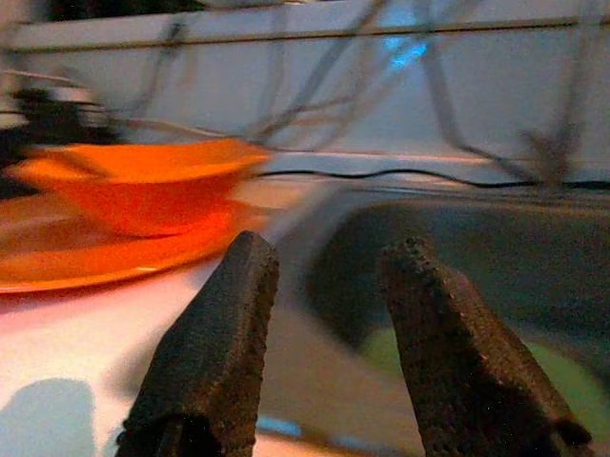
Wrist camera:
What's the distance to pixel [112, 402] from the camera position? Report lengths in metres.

~0.136 metres

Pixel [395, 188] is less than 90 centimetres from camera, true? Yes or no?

yes

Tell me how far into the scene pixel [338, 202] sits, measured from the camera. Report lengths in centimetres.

~45.0 centimetres

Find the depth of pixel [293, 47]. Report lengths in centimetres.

~53.3 centimetres

